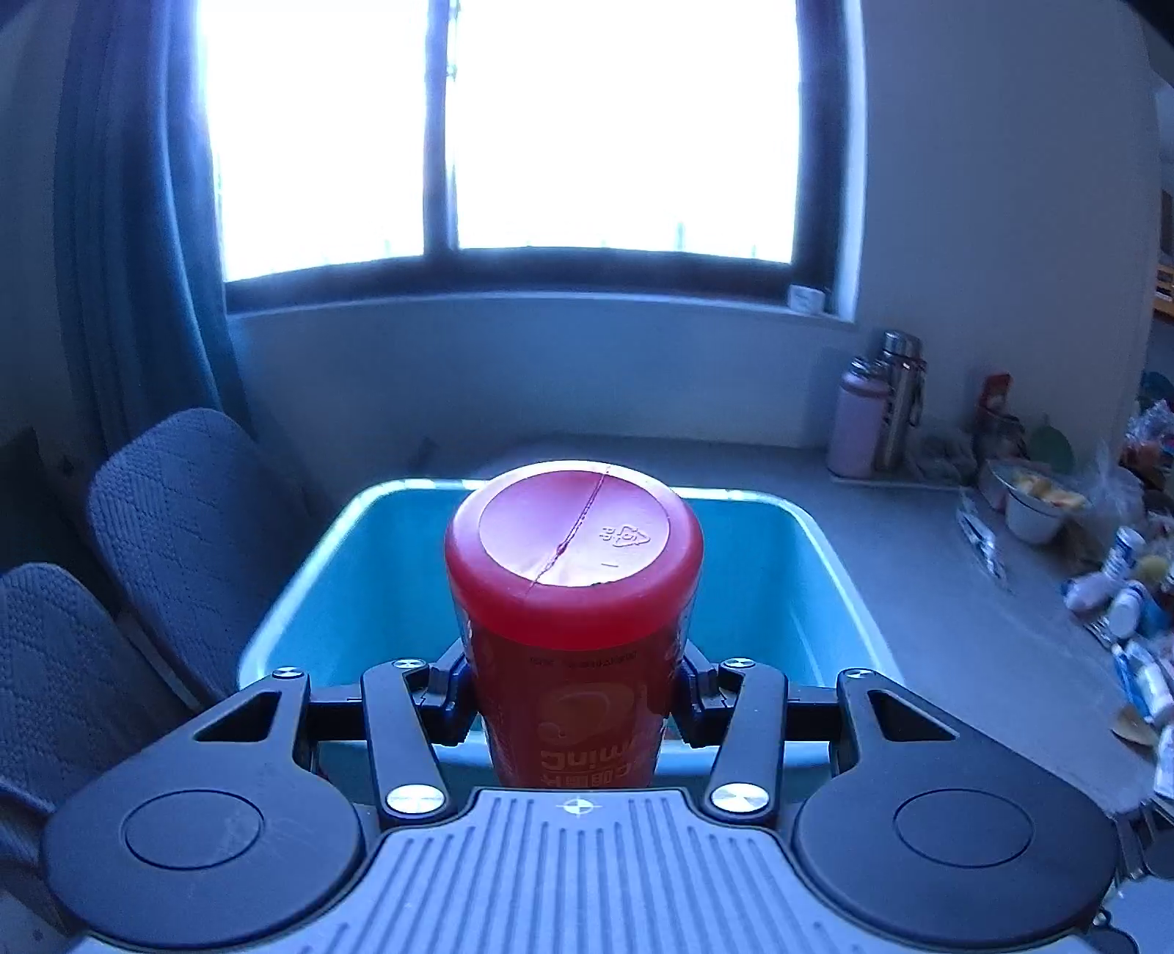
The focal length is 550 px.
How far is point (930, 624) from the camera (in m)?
0.53
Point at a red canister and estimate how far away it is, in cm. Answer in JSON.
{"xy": [572, 561], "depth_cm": 9.3}
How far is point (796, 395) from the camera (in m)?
0.91
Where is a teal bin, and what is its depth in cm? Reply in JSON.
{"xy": [368, 601], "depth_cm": 37.2}
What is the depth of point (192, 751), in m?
0.06
